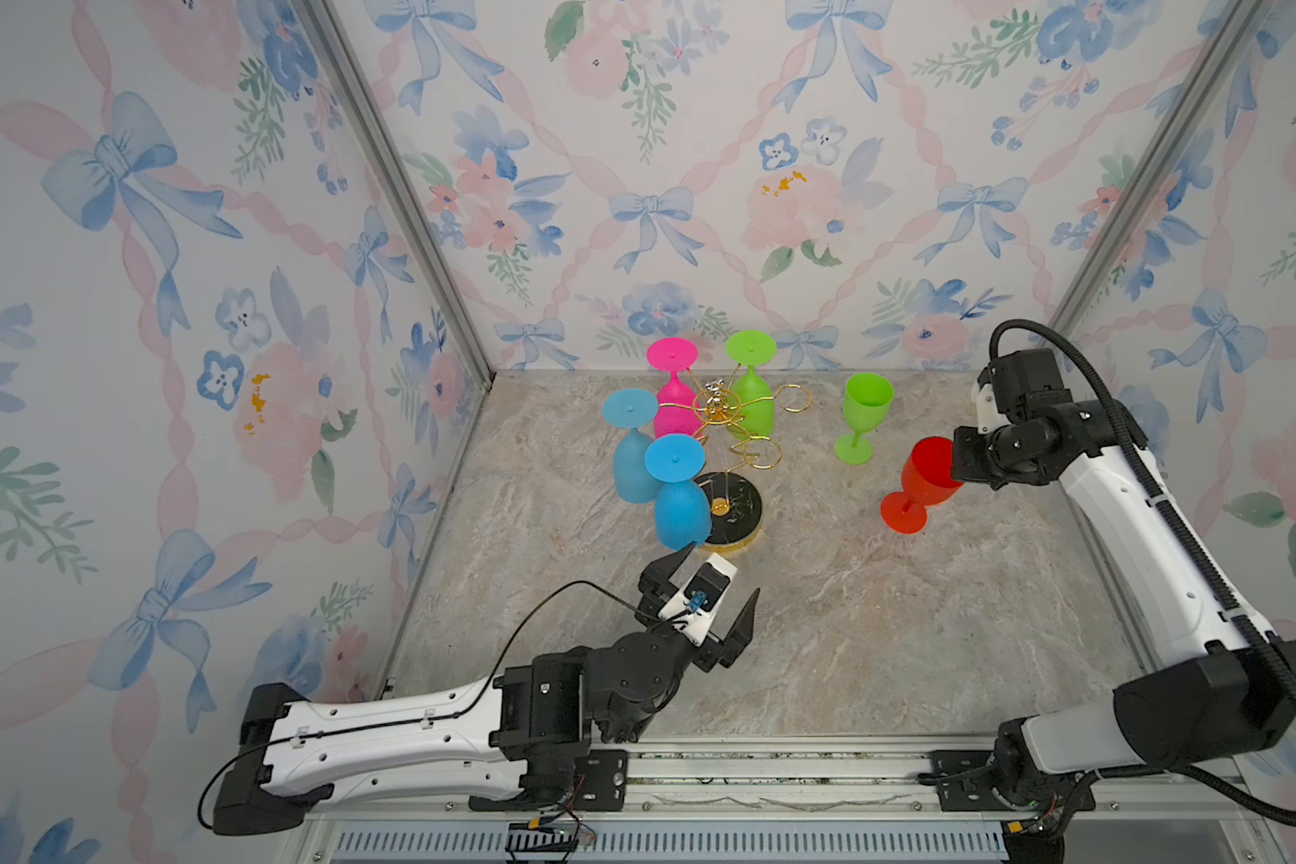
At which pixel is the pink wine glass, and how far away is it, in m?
(679, 411), 0.772 m
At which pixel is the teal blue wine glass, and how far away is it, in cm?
(632, 409), 77.3 cm
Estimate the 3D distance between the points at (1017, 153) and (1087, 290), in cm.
31.4
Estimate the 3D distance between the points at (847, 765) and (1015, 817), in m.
0.216
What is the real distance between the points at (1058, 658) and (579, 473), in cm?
84.5
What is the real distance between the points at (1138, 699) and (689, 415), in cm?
55.4
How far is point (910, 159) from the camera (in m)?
0.921
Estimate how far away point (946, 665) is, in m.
0.862
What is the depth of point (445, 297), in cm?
107.2
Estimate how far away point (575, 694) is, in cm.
52.6
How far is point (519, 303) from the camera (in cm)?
112.9
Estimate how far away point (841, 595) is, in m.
0.926
